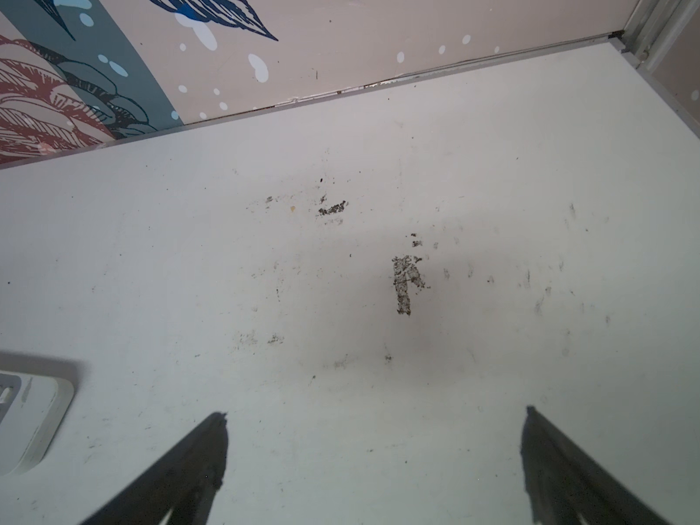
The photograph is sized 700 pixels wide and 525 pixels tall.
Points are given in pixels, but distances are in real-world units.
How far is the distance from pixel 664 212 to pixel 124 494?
34.1 centimetres

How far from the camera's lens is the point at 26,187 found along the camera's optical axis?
344 millimetres

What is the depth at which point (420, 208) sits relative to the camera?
252 millimetres

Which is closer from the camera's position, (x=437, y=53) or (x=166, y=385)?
(x=166, y=385)

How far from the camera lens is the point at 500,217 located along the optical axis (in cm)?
23.5

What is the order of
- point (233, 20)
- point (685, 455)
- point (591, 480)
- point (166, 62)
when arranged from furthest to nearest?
point (166, 62), point (233, 20), point (685, 455), point (591, 480)

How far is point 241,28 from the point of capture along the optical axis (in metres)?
0.312

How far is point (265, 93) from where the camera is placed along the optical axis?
0.364 meters

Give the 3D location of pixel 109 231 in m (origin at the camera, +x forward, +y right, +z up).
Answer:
(0.298, -0.224, 0.028)

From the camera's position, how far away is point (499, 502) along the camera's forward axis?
160 mm

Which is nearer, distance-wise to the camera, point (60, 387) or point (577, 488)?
point (577, 488)

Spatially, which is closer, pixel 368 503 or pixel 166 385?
pixel 368 503

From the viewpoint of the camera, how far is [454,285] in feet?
0.715

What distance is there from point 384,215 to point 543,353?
0.154m

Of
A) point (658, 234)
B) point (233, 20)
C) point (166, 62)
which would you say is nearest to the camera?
point (658, 234)

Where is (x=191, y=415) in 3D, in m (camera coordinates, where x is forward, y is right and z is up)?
(0.212, -0.106, -0.097)

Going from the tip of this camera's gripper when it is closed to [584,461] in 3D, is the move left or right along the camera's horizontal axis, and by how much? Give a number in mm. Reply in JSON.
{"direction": "right", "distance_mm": 49}

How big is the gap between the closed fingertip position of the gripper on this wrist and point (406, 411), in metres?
0.106

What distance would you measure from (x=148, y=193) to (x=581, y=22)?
1.685 ft

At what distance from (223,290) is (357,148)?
0.574 ft

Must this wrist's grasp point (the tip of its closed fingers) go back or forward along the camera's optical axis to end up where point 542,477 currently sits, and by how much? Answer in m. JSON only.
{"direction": "back", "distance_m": 0.017}

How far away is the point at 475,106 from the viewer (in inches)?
11.54

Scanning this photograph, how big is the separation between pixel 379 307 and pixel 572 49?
0.366 metres

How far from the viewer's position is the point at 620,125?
0.254 metres

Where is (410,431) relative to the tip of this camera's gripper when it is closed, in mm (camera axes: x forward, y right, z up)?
(89, 31, -50)

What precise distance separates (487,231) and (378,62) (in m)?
0.243

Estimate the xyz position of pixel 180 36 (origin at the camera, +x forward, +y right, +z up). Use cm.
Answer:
(31.4, -17.1, 21.7)
